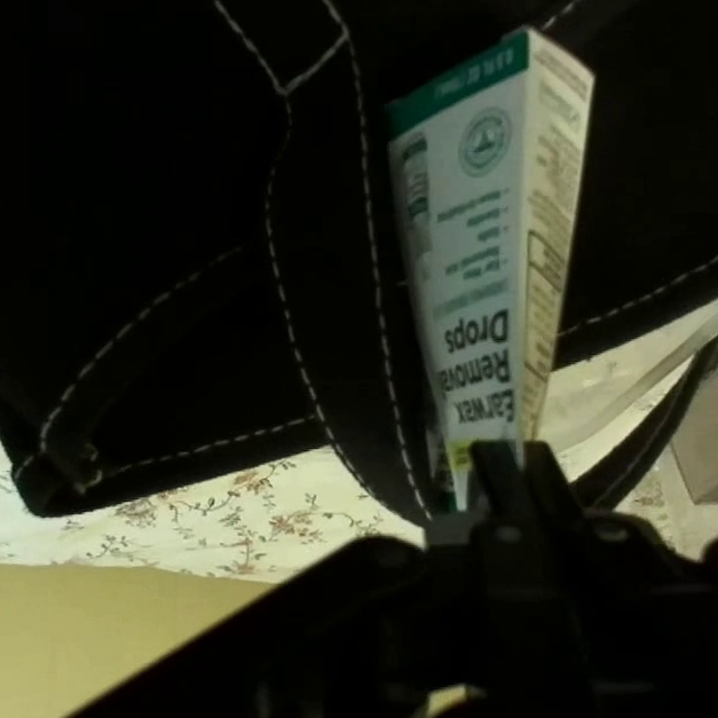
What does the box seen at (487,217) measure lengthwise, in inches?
close to 3.3 inches
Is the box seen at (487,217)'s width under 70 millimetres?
yes
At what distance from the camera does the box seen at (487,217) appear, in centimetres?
16.2 centimetres from the camera.
